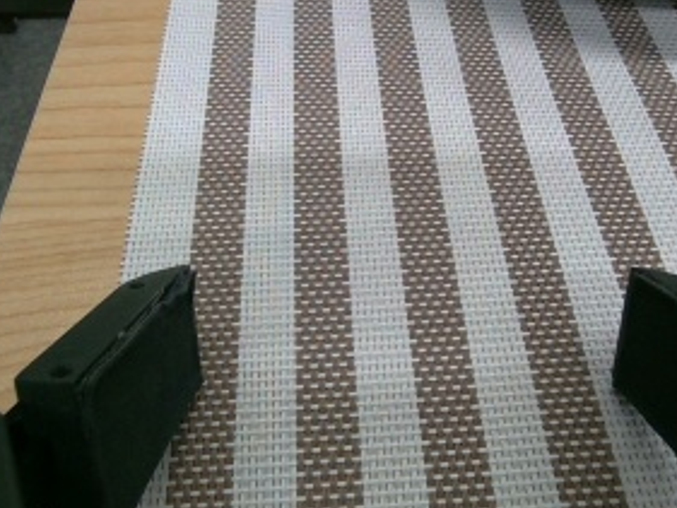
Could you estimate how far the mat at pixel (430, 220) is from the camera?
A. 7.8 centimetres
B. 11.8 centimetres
B.
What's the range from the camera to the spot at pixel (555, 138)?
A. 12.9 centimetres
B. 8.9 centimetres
A.
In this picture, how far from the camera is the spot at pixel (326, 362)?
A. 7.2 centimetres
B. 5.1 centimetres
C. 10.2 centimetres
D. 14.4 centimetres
C.
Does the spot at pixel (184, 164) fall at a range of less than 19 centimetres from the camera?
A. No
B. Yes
B.
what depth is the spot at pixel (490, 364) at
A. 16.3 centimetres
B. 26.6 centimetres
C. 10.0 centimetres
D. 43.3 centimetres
C.
